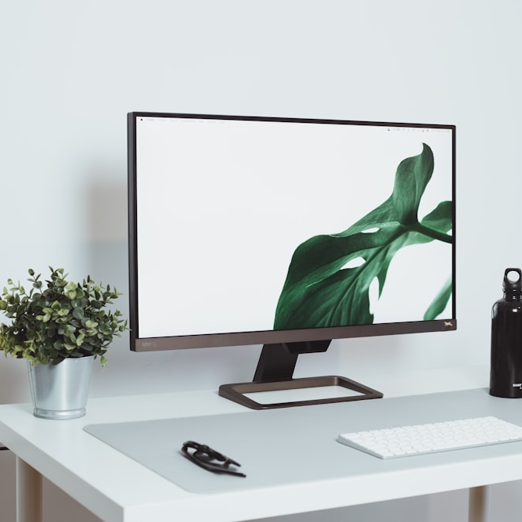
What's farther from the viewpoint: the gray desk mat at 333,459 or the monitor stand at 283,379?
monitor stand
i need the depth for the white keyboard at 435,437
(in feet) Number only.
6.3
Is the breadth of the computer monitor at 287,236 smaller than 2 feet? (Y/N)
Y.
